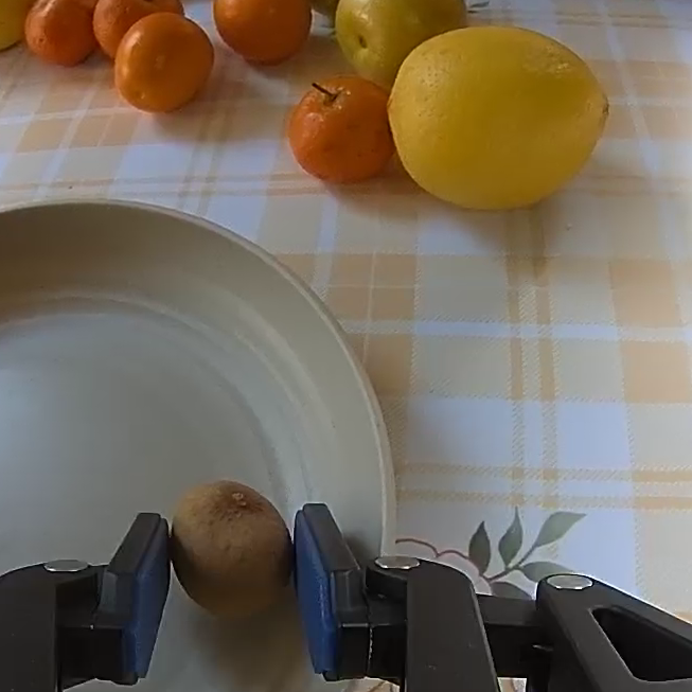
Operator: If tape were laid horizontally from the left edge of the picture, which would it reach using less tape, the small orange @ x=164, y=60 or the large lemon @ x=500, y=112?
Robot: the small orange
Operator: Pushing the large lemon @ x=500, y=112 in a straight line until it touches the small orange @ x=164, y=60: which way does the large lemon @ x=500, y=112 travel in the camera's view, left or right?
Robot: left
